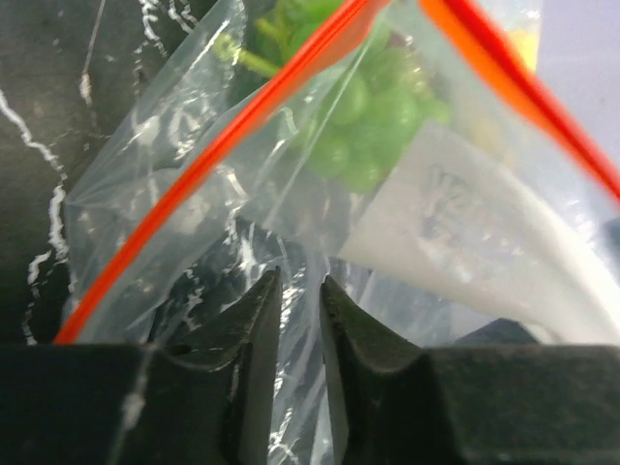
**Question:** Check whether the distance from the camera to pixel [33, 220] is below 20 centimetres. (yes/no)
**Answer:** yes

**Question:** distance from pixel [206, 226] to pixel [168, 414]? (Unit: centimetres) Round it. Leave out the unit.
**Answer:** 10

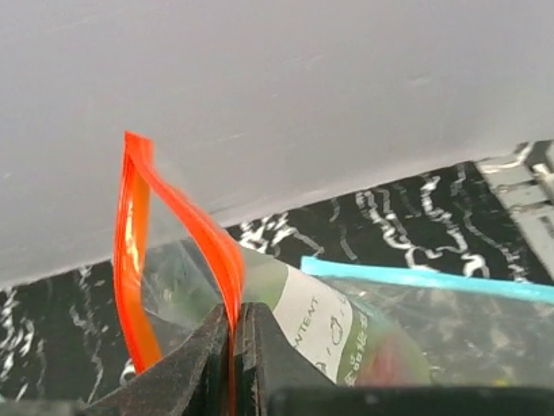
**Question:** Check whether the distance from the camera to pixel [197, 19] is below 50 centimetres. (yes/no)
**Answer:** yes

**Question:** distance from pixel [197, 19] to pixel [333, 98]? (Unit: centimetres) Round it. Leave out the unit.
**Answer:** 14

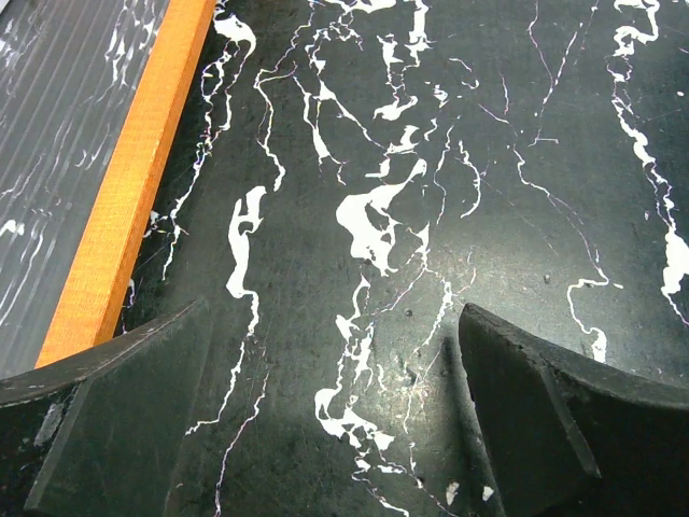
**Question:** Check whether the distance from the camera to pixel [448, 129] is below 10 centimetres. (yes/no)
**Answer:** no

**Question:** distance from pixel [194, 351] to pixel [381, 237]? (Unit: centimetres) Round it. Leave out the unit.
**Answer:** 9

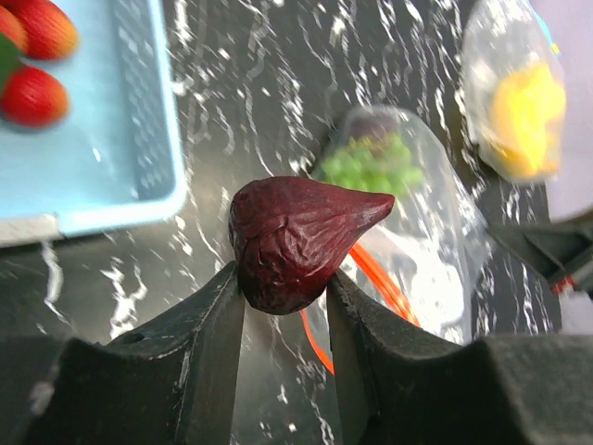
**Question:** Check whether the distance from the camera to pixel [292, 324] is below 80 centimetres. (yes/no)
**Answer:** yes

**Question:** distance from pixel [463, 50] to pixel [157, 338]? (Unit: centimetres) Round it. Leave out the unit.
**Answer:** 59

